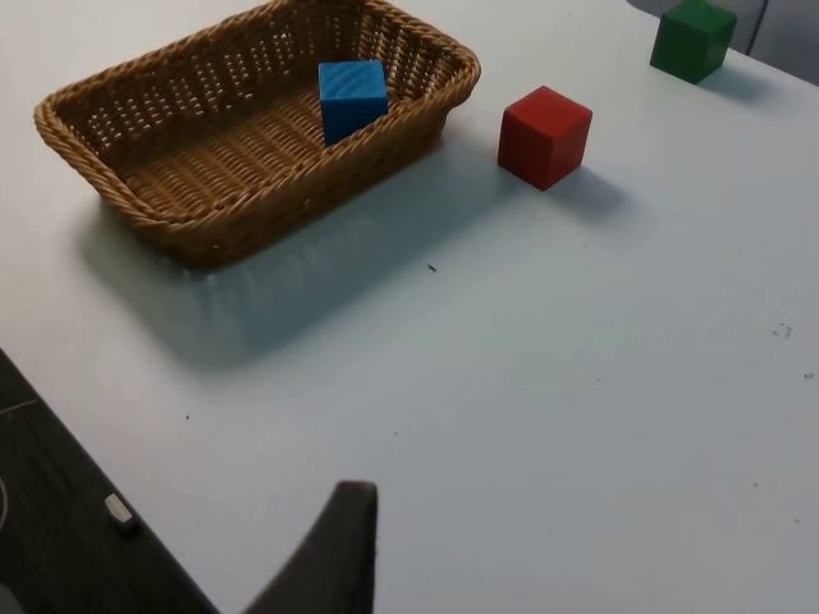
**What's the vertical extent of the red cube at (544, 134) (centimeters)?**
~5.1 centimeters

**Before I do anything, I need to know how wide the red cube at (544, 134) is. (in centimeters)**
~7.3 centimeters

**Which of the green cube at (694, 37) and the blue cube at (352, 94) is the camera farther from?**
The green cube

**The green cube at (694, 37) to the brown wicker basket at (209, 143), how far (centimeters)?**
~42.7 centimeters

